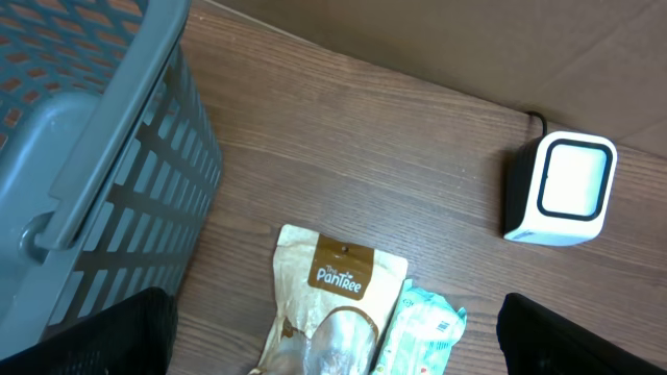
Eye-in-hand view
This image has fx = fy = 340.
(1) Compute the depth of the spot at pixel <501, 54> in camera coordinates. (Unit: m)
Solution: 0.383 m or so.
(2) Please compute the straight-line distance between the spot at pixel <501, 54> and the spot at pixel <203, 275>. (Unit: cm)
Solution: Roughly 42.7 cm.
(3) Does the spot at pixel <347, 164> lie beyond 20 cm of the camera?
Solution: yes
